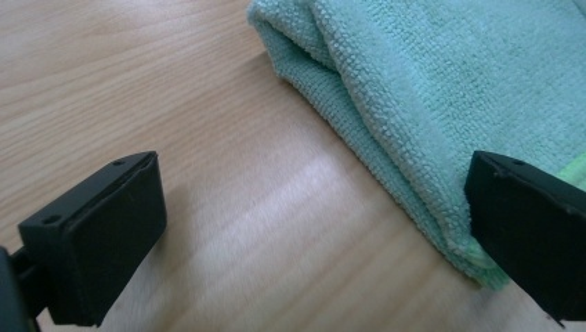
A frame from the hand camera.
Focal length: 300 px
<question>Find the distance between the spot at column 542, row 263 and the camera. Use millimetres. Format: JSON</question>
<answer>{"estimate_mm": 63}</answer>
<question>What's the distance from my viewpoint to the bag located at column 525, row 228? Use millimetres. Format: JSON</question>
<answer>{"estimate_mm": null}</answer>
